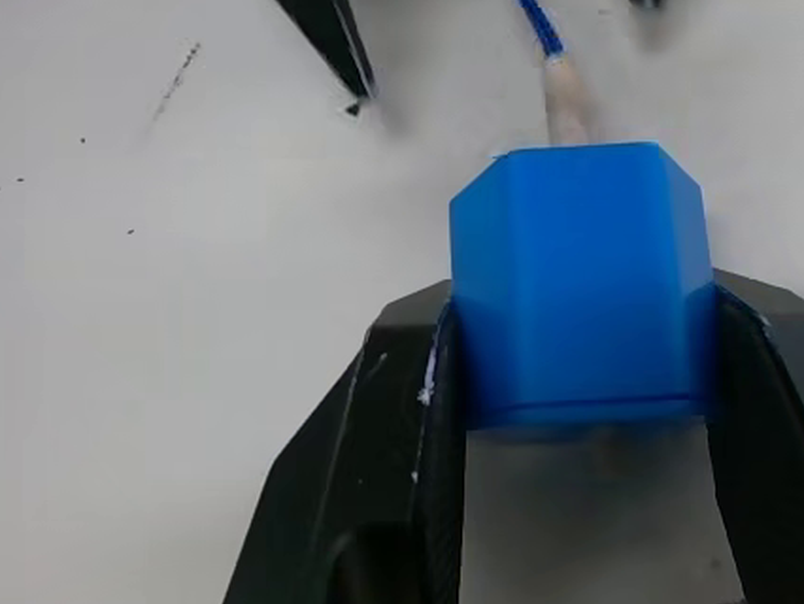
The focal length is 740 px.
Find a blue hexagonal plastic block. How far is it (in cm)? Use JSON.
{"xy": [580, 244], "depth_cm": 8.0}
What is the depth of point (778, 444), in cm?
6.7
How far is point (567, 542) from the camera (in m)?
0.087
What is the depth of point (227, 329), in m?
0.106
